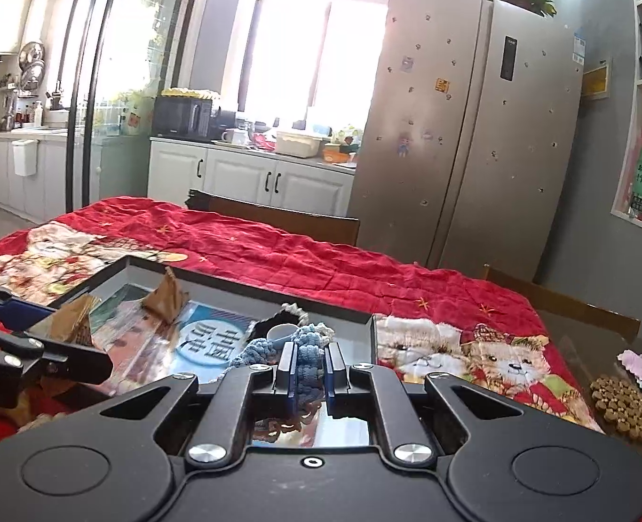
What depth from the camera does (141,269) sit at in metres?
0.405

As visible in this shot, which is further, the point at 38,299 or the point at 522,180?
the point at 522,180

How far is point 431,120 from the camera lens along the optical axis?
4.248ft

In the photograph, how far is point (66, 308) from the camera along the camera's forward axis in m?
0.148

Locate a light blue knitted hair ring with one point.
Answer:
(309,346)

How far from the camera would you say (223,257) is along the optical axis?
0.547 metres

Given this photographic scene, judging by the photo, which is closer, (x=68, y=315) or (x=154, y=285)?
(x=68, y=315)

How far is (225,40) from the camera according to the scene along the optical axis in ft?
6.712

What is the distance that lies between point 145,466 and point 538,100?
63.61 inches

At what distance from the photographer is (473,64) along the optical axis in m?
1.174

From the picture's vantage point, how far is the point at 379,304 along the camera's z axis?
19.52 inches

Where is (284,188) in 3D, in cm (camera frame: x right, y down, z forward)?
(-20.0, -39.5, 189.4)

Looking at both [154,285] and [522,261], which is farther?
[522,261]

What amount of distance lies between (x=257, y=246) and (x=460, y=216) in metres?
1.057

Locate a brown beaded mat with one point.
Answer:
(627, 405)

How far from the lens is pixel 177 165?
6.558 feet

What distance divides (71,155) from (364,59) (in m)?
1.858

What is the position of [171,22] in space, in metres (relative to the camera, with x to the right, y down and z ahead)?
(-1.030, -1.677, 1.872)

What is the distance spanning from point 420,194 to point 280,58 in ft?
4.907
